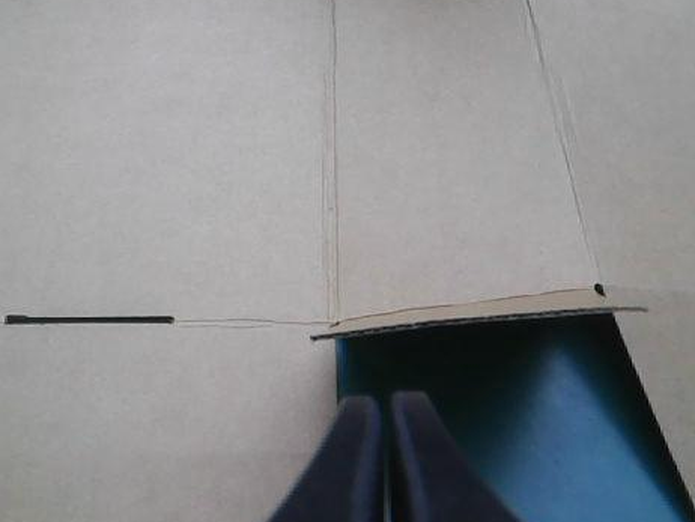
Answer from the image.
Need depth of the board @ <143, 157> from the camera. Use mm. 318
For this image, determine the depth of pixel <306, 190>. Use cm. 32
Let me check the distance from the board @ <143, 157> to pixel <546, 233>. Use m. 0.17
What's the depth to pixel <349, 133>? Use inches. 13
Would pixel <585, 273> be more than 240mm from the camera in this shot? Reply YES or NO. YES
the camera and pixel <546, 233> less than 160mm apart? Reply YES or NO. NO
